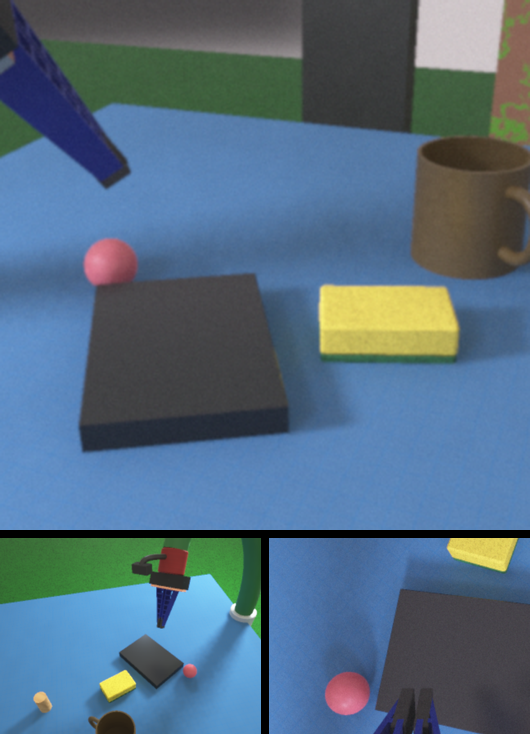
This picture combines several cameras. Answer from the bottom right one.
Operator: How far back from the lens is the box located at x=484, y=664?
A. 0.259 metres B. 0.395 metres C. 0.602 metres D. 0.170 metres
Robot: A.
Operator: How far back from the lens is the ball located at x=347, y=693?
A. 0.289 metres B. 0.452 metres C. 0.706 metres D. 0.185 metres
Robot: A.
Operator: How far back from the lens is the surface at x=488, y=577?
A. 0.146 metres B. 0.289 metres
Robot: B.
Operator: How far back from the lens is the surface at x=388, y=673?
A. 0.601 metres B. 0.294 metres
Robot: B.
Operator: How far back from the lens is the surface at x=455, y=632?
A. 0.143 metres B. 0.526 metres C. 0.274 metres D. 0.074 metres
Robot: C.
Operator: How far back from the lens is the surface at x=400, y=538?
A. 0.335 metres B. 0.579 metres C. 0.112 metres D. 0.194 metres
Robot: A.
